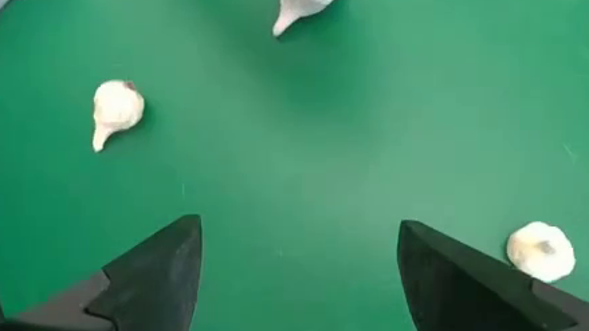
Need the farther of the spot at (x=165, y=303) and the spot at (x=85, y=274) from the camera.
the spot at (x=85, y=274)
Tell me: the spot at (x=126, y=308) or the spot at (x=404, y=77), which is nearer the camera?
the spot at (x=126, y=308)
Tell me how far it is between the spot at (x=165, y=303) and the spot at (x=85, y=274).
33.6 cm
